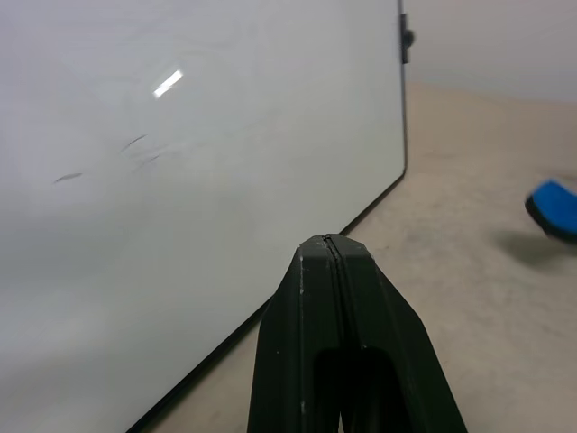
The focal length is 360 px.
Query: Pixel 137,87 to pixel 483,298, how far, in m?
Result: About 0.185 meters.
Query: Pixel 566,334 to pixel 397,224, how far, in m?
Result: About 0.112 meters.
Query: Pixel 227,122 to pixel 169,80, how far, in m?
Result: About 0.028 meters.
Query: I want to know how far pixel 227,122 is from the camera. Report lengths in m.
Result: About 0.139 meters.
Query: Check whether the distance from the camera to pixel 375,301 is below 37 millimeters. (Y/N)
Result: N.
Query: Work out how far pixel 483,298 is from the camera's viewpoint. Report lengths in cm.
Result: About 18.4 centimeters.
